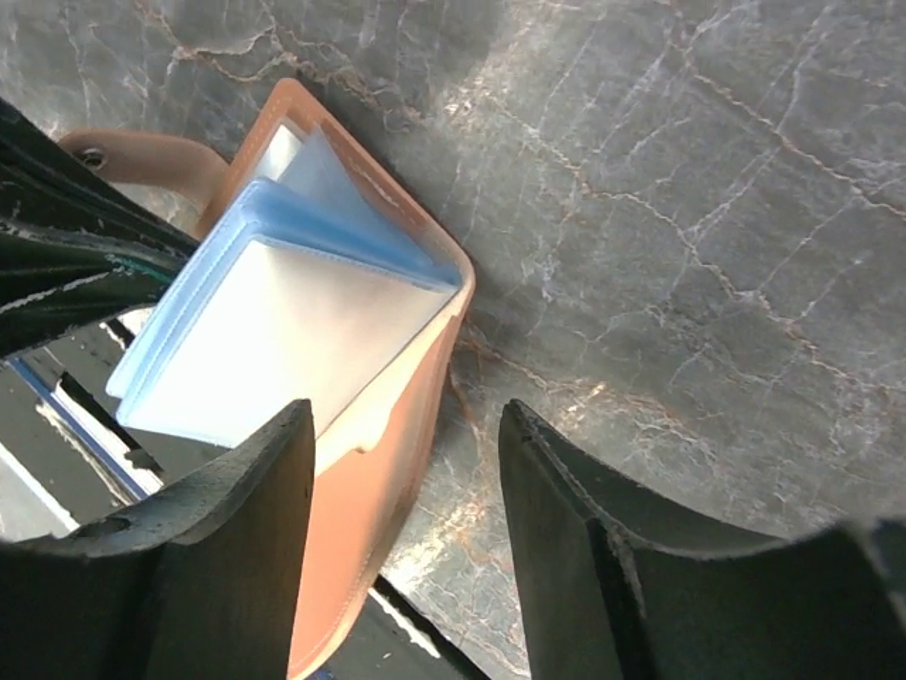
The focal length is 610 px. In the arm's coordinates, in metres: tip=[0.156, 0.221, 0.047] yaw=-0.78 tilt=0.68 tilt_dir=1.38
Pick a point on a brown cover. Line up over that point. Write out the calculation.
Brown cover: at (377, 442)
Spot straight below the gripper: (467, 353)
Error right in the image ~ -0.021 m
Error up in the image ~ -0.025 m
Image right, in the arm's axes = (cos(yaw), sin(yaw)) = (cos(-0.78), sin(-0.78)) = (0.711, -0.703)
Image up, in the arm's axes = (-sin(yaw), cos(yaw)) = (0.703, 0.711)
Move = error right * image right + error up * image up = -0.021 * (0.711, -0.703) + (-0.025) * (0.703, 0.711) = (-0.033, -0.003) m
New position = tip + move = (0.156, 0.221) + (-0.033, -0.003) = (0.123, 0.218) m
Length of the move = sqrt((-0.033)**2 + (-0.003)**2) = 0.033 m
Lined up to begin with (within 0.02 m)? 0.033 >= 0.02, so no
